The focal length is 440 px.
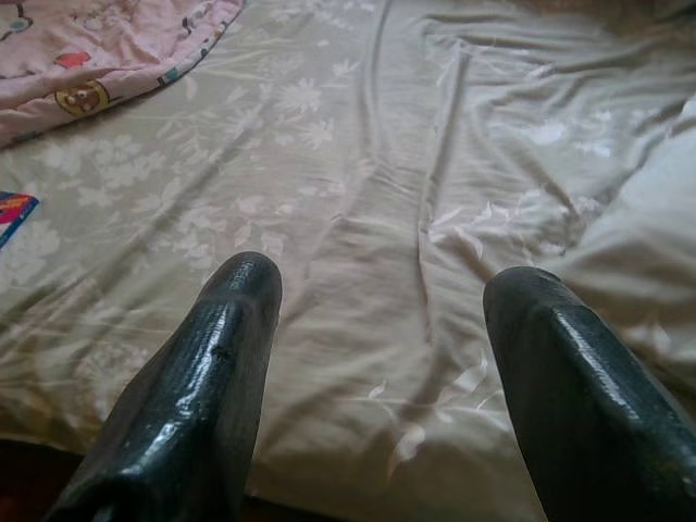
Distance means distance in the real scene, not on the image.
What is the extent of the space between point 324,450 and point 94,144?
1.963 ft

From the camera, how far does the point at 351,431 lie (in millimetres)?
394

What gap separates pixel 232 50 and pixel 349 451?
0.747m

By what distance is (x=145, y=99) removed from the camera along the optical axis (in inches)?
29.40

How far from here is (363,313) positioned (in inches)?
18.08

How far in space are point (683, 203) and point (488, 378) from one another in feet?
0.762

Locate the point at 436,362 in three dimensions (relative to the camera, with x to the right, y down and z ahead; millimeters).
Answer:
(85, 97, 415)

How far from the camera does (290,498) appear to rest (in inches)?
17.62

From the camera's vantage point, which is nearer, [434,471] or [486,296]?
[486,296]

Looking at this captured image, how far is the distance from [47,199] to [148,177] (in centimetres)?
14.5

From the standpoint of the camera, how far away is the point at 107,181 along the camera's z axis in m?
0.635

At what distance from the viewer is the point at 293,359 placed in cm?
44.0

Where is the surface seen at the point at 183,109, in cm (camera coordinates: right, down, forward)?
(-27.5, -25.3, 72.4)

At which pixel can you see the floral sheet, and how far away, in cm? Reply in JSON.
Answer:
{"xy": [325, 163], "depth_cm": 60.9}

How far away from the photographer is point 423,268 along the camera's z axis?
0.479 meters

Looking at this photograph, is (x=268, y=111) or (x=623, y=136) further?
(x=268, y=111)

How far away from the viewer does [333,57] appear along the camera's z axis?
2.532ft

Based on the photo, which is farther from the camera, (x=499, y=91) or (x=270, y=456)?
(x=499, y=91)
